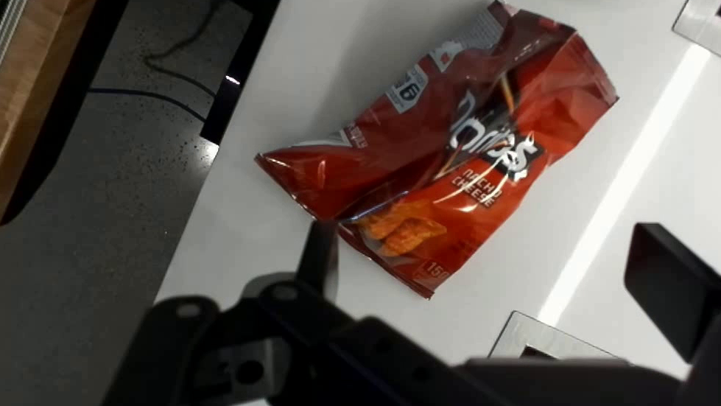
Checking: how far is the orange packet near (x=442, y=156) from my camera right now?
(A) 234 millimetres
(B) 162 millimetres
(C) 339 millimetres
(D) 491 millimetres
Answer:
(A)
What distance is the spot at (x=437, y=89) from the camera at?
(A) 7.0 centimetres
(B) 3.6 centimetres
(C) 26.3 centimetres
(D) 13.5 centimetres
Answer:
(C)
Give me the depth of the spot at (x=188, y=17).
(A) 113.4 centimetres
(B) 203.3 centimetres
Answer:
(A)
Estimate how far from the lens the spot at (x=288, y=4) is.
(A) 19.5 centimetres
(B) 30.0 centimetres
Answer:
(B)
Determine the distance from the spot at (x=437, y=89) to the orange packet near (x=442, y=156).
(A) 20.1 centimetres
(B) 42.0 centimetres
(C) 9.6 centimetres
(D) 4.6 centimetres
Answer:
(D)
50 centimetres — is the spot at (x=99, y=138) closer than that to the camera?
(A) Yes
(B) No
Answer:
(B)
